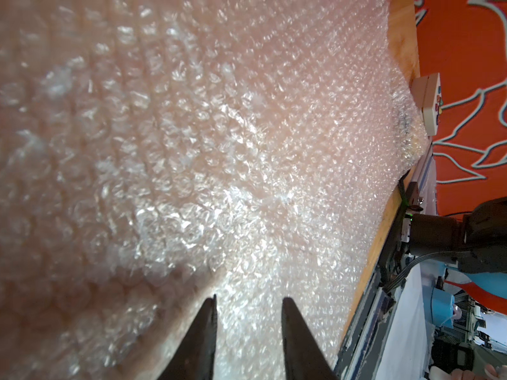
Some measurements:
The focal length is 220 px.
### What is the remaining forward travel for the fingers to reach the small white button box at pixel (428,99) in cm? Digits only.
29.9

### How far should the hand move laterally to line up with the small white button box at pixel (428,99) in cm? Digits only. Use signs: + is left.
-28.3

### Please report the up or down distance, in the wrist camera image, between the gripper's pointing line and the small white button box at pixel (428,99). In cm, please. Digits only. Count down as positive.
-4.9

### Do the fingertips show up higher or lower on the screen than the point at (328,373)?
higher

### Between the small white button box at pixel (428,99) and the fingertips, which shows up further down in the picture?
the fingertips

